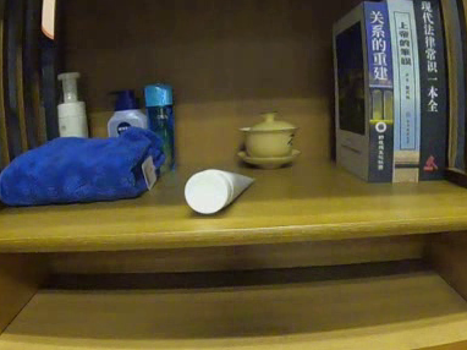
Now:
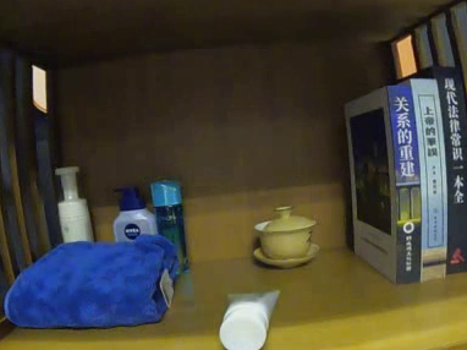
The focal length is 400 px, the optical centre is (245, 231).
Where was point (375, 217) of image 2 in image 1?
[353, 121]
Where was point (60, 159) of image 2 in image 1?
[63, 68]
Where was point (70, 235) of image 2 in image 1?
[66, 132]
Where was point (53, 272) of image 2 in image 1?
[45, 155]
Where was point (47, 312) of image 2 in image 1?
[34, 186]
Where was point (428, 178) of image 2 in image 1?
[401, 83]
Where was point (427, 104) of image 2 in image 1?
[402, 20]
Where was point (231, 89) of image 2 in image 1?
[227, 11]
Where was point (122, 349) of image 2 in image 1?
[100, 215]
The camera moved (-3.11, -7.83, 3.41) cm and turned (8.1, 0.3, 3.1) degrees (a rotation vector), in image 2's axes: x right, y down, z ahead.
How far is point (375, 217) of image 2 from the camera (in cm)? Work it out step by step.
Same point in image 1: (353, 121)
Lens distortion: too large to triangulate
Depth ≈ 48.4 cm
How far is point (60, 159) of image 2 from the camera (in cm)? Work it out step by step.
Same point in image 1: (63, 68)
Lens distortion: too large to triangulate
Depth ≈ 57.1 cm
